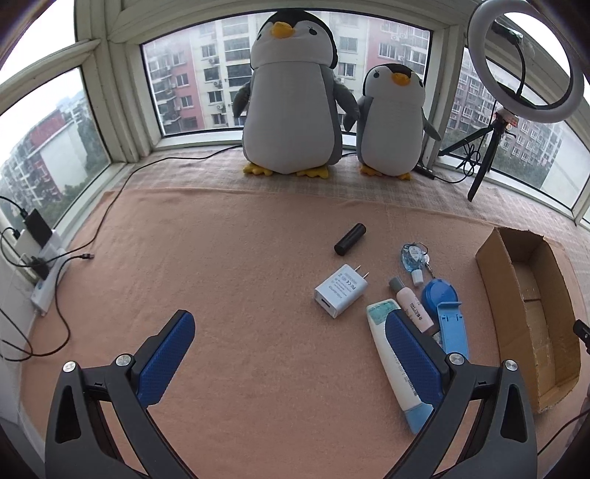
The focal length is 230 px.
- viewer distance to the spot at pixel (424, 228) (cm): 29.4
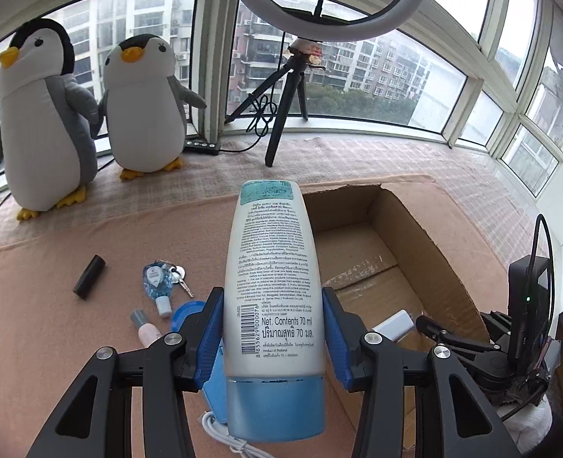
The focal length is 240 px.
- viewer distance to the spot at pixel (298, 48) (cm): 28.7
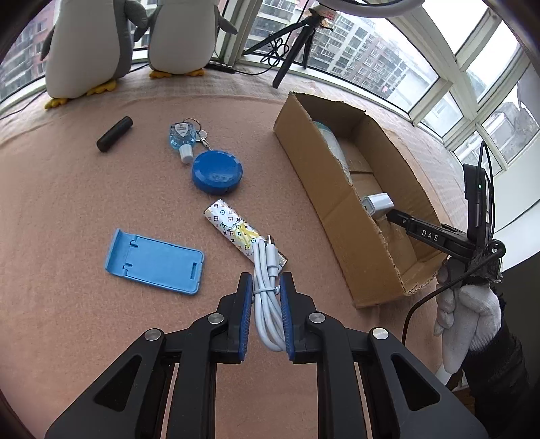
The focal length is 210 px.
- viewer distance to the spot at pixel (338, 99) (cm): 44.1
